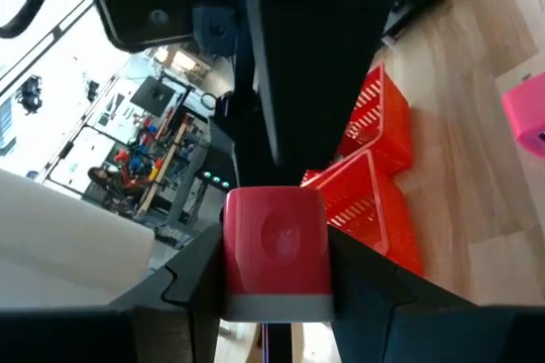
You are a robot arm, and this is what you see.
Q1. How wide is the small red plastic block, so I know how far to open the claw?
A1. approximately 0.028 metres

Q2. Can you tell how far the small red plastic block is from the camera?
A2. approximately 0.086 metres

